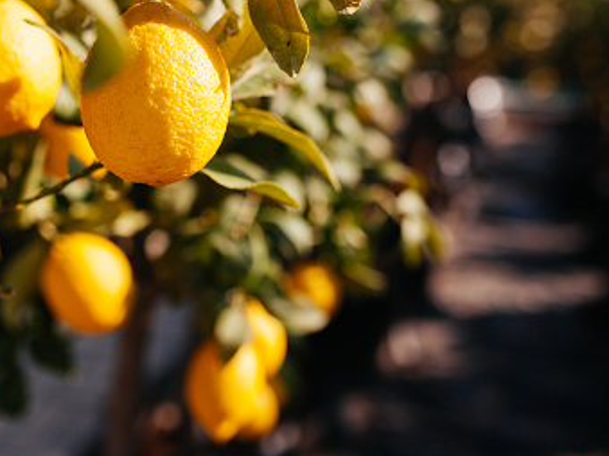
1. Does the ripe lemon at pixel 160,99 fit in 10 centimeters of space side to side?
A: No
B: Yes
B: Yes
2. how far the thin twig at pixel 18,203 from the ripe lemon at pixel 160,99
A: 19.1 centimeters
B: 13.5 centimeters
C: 9.6 centimeters
B: 13.5 centimeters
3. Find the distance between the green leaf at pixel 101,13 and the camera.
A: 29.0 centimeters
B: 3.3 centimeters
C: 14.1 centimeters
D: 6.9 centimeters
A: 29.0 centimeters
4. Range to the ripe lemon at pixel 160,99?
A: 80.2 centimeters
B: 38.0 centimeters
C: 18.0 centimeters
B: 38.0 centimeters
